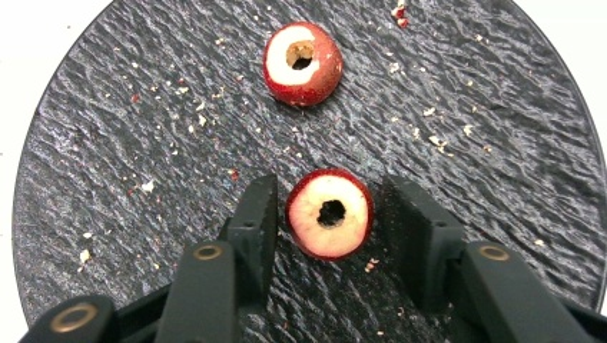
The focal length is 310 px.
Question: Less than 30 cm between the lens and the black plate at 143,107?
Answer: yes

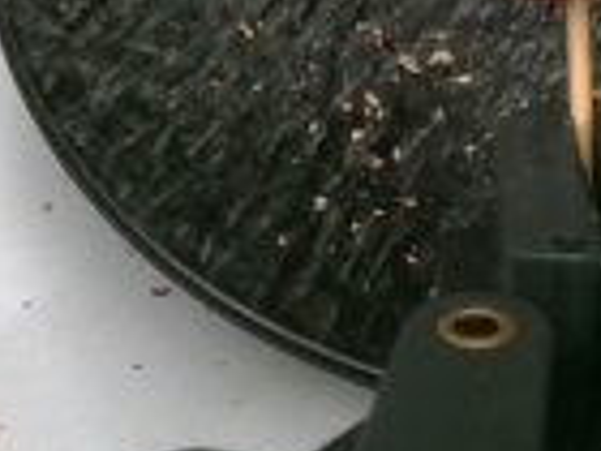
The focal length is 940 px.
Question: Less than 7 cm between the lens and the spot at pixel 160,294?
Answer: no

